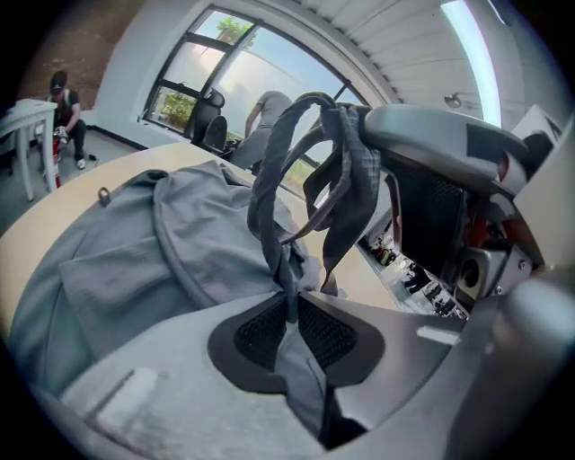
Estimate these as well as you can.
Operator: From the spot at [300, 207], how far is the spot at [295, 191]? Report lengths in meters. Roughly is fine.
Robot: About 1.90 meters.
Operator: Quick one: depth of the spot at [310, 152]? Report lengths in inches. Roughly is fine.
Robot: 83 inches from the camera.
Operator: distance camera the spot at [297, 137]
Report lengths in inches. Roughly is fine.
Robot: The spot at [297, 137] sits about 75 inches away.
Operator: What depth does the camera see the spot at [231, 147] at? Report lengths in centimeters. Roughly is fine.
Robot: Approximately 117 centimeters.
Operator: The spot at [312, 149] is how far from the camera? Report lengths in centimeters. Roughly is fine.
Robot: 208 centimeters.
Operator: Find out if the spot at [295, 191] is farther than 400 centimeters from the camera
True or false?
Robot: false
